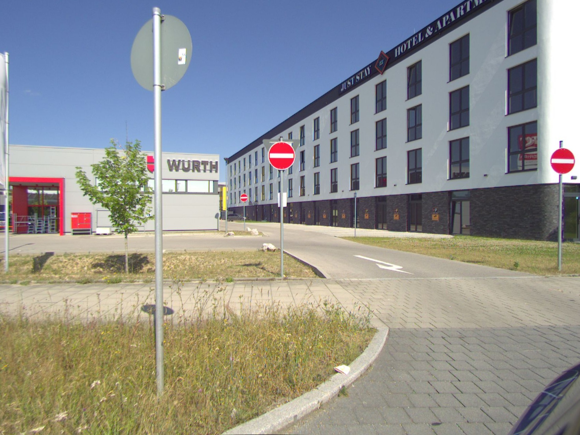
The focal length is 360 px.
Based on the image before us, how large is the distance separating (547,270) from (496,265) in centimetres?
115

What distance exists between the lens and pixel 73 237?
2384 cm

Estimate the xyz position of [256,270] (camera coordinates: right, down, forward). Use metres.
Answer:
(-0.83, 1.24, 8.70)

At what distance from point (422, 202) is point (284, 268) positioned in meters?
20.7

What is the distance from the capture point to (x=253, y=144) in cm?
6694

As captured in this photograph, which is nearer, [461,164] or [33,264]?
[33,264]

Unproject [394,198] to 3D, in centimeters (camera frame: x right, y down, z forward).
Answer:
(851, -151, 3017)

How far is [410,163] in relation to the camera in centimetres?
2872

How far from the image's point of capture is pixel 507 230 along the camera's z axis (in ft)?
69.9

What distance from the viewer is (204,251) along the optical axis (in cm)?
1609

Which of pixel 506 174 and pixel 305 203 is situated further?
pixel 305 203

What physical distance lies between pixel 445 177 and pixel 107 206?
71.3ft

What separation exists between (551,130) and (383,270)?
1611 centimetres

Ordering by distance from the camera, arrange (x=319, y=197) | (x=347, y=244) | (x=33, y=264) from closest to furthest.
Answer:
(x=33, y=264)
(x=347, y=244)
(x=319, y=197)

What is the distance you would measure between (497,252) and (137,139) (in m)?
12.7

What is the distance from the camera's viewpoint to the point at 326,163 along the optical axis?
40697mm

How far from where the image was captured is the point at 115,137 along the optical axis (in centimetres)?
1153

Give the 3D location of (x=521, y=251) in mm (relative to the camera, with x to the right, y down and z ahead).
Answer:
(7668, 1091, 12574)

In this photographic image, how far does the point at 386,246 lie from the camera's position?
54.3 feet

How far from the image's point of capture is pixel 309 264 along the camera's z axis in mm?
9324

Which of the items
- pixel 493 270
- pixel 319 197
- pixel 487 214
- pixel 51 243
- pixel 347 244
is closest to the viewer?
pixel 493 270

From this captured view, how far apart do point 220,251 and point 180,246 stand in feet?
14.5

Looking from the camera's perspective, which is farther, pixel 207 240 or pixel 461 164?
pixel 461 164
